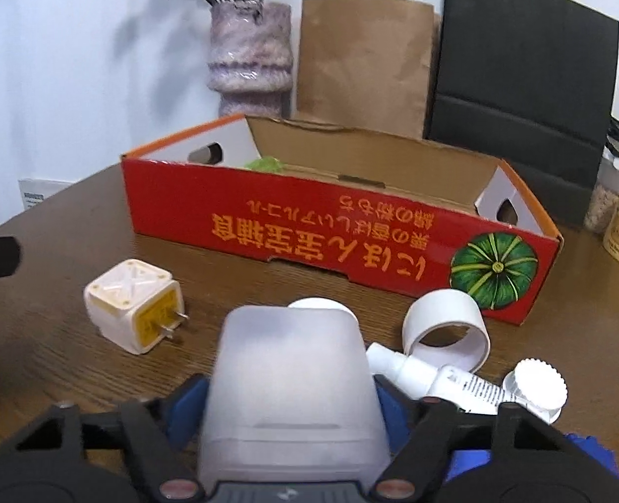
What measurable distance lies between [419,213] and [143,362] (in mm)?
179

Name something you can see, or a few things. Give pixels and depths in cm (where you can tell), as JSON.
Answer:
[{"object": "white tape ring", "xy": [447, 328]}, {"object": "white cap", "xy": [538, 385], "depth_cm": 16.0}, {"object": "frosted white plastic box", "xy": [291, 382]}, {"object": "white bottle", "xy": [437, 380], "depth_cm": 15.0}, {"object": "red cardboard box", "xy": [338, 244], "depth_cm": 24.4}]

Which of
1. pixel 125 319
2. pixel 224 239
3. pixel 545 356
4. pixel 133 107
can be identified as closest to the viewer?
pixel 125 319

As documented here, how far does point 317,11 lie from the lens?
488 millimetres

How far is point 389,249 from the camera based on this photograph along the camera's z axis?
23.4 cm

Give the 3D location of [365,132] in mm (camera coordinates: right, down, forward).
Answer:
(66, -142, 421)

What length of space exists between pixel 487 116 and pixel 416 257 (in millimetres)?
315

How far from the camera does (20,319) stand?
19.2 cm

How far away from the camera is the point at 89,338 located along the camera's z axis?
18.6 centimetres

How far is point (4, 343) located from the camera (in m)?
0.170

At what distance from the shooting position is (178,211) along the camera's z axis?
10.67 inches

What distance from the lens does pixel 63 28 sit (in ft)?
2.126

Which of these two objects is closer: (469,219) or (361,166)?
(469,219)

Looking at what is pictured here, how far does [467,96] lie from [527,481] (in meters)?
0.478

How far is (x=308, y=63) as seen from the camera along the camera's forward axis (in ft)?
1.732

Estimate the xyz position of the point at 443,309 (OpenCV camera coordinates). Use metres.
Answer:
(0.065, 0.027, 0.169)

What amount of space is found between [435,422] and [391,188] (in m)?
0.386

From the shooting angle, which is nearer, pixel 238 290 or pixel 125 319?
pixel 125 319
